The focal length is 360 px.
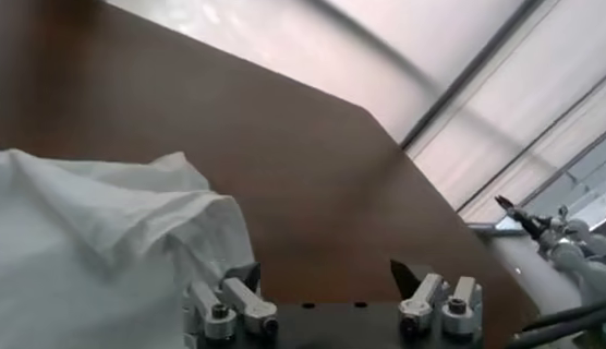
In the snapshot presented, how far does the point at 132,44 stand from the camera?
471 mm

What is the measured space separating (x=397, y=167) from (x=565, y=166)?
3.18 metres

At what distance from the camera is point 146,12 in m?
0.74

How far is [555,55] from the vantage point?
1.58 meters

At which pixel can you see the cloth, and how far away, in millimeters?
(84, 266), 225 millimeters

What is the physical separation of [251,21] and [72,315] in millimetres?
783

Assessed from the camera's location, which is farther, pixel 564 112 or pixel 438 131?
pixel 564 112

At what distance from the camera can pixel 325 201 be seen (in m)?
0.47

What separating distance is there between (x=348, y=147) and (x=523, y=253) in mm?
3311

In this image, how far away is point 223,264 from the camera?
294 millimetres

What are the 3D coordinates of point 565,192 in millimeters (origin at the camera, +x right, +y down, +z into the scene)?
(2876, 196, 3800)

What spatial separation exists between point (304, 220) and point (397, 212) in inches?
8.76

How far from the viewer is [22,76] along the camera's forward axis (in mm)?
323

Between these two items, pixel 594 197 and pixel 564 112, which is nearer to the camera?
pixel 564 112

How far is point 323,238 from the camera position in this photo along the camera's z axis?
1.337 ft

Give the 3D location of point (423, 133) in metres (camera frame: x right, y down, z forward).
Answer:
(0.502, -0.169, 1.480)

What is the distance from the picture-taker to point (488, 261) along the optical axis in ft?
2.14

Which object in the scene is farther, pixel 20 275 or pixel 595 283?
pixel 595 283
